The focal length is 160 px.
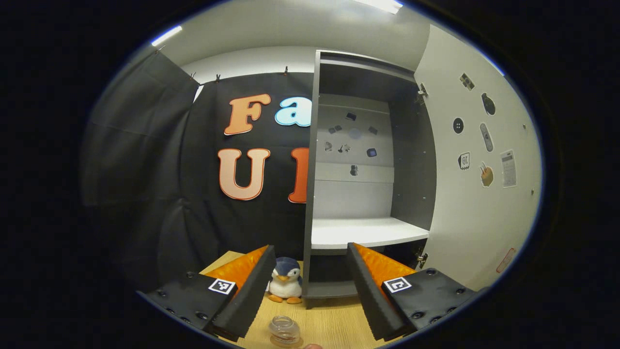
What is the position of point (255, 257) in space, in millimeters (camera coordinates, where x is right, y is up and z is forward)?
(-48, -82, 116)

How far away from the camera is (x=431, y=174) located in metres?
0.35

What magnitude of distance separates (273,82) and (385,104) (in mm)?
692

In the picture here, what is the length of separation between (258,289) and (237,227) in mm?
764

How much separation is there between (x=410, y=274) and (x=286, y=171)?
0.70 meters

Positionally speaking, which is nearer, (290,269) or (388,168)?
(290,269)

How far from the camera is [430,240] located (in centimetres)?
28.8

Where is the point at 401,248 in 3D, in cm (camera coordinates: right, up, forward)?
(32.7, -28.5, 41.9)

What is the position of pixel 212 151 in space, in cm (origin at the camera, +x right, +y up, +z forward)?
(-56.5, 17.0, 76.8)

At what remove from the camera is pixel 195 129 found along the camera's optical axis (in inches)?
29.81

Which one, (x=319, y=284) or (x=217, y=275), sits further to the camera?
(x=319, y=284)

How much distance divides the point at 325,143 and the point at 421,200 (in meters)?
0.42

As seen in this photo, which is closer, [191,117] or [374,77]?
[374,77]

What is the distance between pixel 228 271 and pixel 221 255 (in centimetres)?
93.5

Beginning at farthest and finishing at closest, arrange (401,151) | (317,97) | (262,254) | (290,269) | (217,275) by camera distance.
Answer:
(401,151), (290,269), (317,97), (262,254), (217,275)

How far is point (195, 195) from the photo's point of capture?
729 millimetres

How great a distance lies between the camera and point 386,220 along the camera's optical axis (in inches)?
19.91

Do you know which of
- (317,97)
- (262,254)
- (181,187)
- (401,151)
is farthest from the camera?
(181,187)

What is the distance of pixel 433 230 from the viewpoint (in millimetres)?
289

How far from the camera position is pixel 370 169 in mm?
569

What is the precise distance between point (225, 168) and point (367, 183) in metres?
0.70

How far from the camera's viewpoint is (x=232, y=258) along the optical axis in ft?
2.10

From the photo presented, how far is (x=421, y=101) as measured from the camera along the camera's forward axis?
13.63 inches
